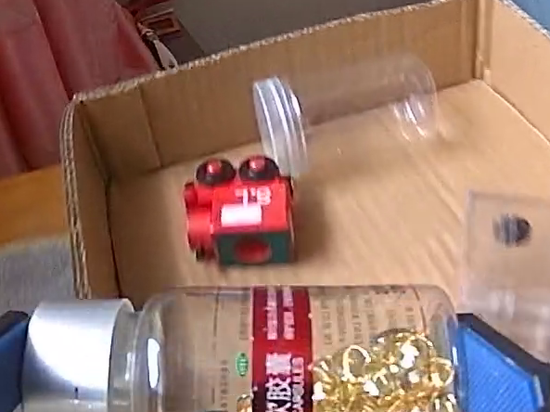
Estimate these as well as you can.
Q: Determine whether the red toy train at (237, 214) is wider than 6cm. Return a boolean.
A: False
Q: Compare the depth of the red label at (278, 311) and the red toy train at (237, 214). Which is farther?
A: red toy train
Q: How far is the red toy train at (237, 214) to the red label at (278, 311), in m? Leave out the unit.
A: 0.186
